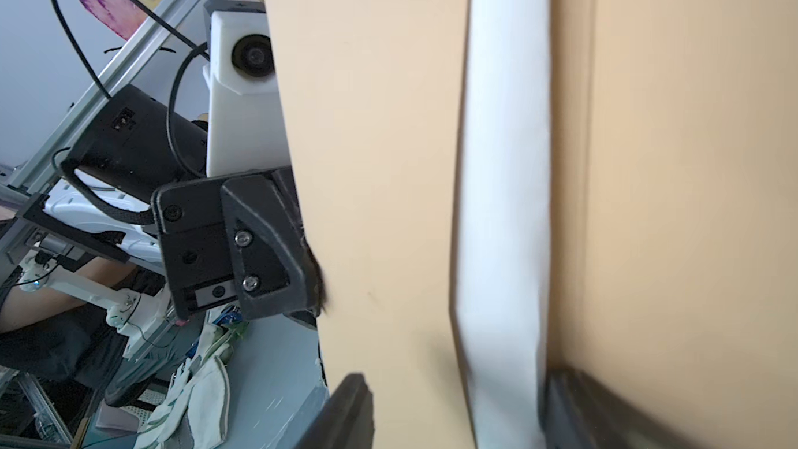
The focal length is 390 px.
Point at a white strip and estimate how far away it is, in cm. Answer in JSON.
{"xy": [504, 137], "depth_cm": 7.3}
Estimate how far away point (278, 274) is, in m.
0.174
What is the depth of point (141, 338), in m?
1.110
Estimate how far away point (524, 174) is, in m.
0.075
